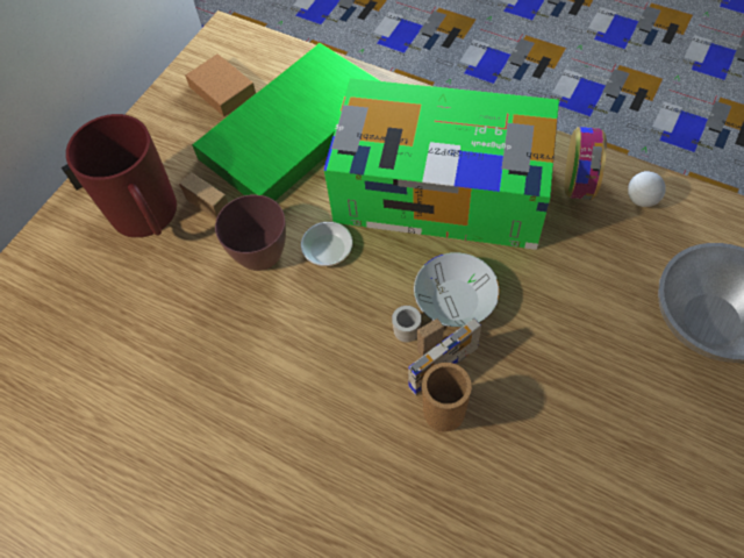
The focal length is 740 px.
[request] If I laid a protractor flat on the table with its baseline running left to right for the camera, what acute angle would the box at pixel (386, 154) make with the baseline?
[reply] approx. 11°
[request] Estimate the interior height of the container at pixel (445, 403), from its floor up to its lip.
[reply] approx. 7.0 centimetres
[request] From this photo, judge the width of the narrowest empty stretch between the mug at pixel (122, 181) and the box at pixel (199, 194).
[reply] approx. 1.0 centimetres
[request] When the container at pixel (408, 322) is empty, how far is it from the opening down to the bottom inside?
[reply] approx. 2.8 centimetres
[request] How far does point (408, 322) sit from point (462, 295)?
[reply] approx. 7.1 centimetres
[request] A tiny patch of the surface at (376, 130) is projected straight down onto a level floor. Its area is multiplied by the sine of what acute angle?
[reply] approx. 90°
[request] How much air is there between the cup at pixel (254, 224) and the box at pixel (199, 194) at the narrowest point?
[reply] approx. 3.2 centimetres
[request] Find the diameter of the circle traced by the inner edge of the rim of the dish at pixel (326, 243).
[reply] approx. 5.9 centimetres
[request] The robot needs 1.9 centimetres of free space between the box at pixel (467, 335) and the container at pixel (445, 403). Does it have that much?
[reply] no
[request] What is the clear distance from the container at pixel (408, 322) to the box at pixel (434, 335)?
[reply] approx. 1.2 centimetres
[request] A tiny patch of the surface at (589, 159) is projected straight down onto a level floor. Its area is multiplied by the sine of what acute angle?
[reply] approx. 57°
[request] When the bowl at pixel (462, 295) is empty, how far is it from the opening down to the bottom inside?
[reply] approx. 2.6 centimetres
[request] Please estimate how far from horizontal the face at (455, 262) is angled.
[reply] approx. 54°
